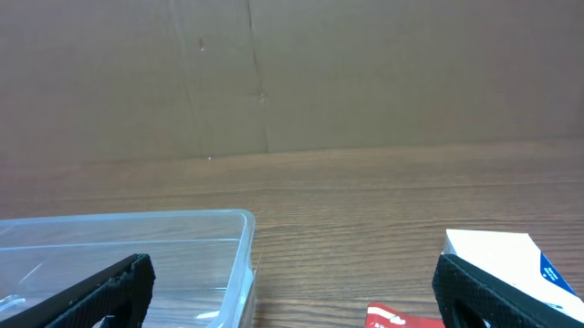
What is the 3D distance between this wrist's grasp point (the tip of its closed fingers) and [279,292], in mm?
242

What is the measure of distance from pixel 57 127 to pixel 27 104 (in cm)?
7.2

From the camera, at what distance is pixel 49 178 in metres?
0.64

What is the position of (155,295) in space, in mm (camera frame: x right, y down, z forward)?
(-147, 147, 324)

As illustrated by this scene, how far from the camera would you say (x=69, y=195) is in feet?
1.82

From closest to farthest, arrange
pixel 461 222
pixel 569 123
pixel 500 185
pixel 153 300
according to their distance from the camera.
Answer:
pixel 153 300 → pixel 461 222 → pixel 500 185 → pixel 569 123

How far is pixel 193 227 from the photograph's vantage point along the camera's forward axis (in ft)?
0.94

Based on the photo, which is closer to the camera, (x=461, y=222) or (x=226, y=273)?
(x=226, y=273)

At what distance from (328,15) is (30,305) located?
58.4 cm

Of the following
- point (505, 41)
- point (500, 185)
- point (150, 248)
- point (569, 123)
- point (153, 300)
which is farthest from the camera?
point (569, 123)

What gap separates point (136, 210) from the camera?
0.49 meters

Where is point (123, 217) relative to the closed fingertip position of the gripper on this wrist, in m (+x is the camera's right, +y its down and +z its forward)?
(-0.159, 0.017, 0.187)

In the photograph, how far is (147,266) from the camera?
0.309ft

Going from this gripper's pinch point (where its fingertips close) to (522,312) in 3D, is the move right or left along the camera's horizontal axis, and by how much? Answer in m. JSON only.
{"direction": "right", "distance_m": 0.047}

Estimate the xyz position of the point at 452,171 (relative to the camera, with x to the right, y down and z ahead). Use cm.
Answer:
(27.6, 1.5, 50.0)

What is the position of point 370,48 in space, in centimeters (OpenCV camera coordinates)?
(14.8, -20.9, 54.0)

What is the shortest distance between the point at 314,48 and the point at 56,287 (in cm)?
51.6

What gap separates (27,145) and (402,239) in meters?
0.83

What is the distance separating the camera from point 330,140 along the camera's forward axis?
62.5 centimetres

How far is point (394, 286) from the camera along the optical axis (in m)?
0.31

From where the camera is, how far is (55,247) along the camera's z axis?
301mm

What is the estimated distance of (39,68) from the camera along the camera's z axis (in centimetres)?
60.1

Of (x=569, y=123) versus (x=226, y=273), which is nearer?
(x=226, y=273)

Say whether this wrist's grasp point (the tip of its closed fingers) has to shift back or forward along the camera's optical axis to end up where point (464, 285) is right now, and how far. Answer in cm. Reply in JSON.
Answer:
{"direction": "back", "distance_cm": 1.7}

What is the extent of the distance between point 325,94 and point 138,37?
14.74 inches

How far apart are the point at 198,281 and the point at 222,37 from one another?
0.43 metres

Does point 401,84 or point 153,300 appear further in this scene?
point 401,84
